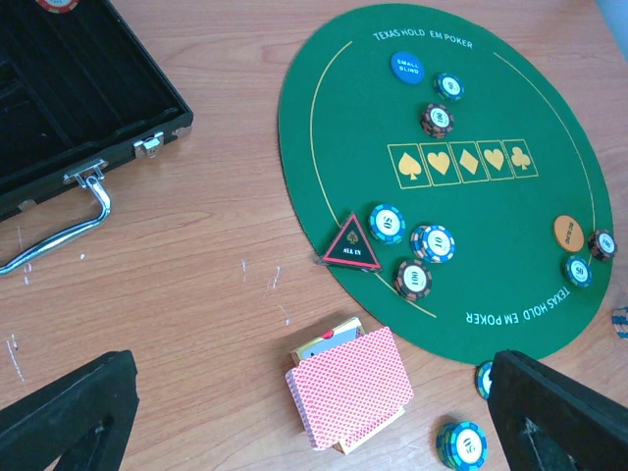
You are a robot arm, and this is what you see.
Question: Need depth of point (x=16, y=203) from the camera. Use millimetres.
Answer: 283 mm

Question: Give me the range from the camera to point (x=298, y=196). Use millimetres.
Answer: 382 mm

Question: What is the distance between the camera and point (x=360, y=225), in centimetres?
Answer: 38.3 cm

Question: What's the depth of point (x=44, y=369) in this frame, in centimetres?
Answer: 27.4 cm

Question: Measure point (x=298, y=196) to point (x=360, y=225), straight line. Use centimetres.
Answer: 6.8 cm

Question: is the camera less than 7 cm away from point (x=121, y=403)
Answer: no

